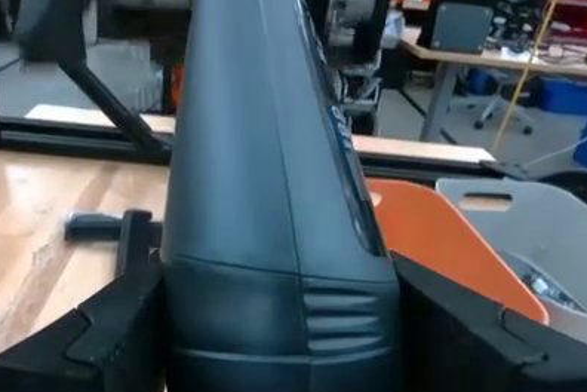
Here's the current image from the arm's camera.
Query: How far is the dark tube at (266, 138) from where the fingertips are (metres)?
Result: 0.038
